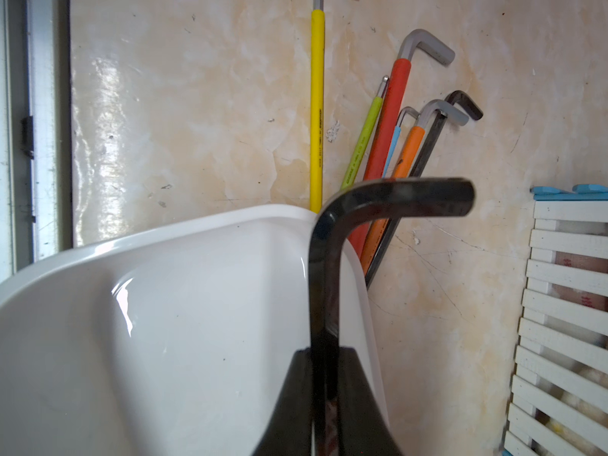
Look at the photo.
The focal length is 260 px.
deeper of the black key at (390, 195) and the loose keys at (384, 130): loose keys
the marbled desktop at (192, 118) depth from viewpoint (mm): 168
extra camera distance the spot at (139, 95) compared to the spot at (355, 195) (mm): 78
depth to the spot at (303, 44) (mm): 184
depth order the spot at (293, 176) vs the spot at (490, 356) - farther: spot at (490, 356)
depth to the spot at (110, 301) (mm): 159
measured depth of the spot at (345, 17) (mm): 192
